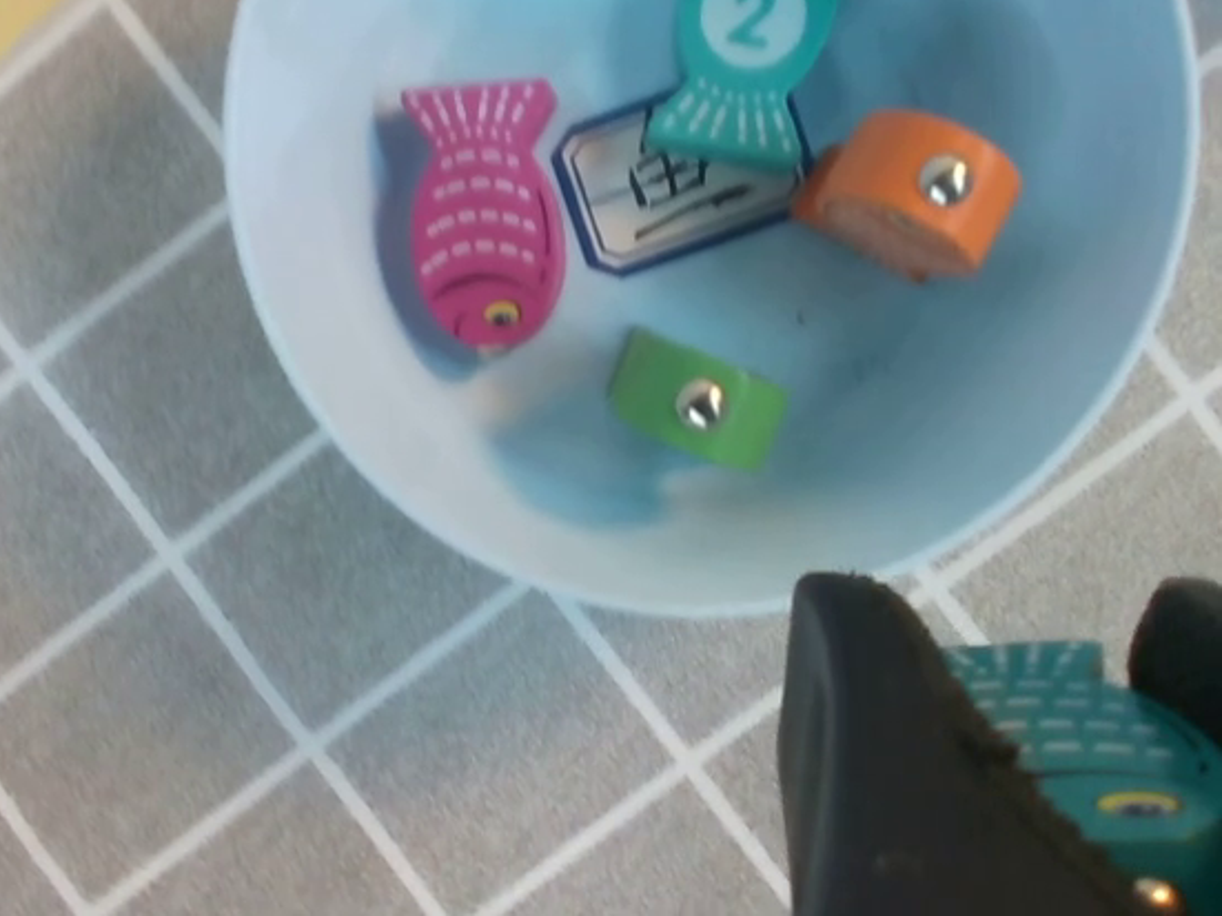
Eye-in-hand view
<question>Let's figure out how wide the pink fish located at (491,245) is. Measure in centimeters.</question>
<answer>2.2 centimeters</answer>
